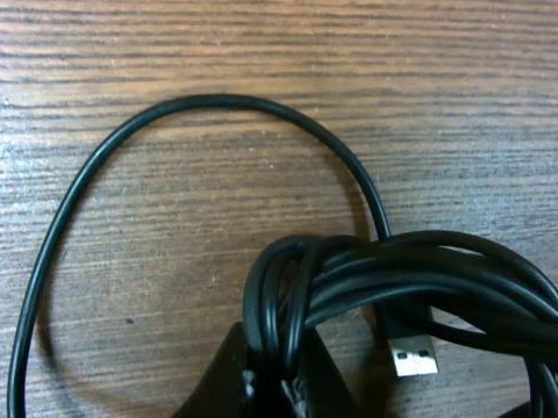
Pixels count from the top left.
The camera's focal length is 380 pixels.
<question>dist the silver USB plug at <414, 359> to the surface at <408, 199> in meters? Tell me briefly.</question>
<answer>Around 0.045 m.</answer>
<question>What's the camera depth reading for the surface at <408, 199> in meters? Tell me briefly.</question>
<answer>Close to 0.111 m.</answer>
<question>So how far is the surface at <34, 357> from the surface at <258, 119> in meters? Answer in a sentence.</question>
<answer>The distance is about 0.085 m.</answer>
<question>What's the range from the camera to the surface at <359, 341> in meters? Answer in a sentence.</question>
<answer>I'd say 0.110 m.</answer>
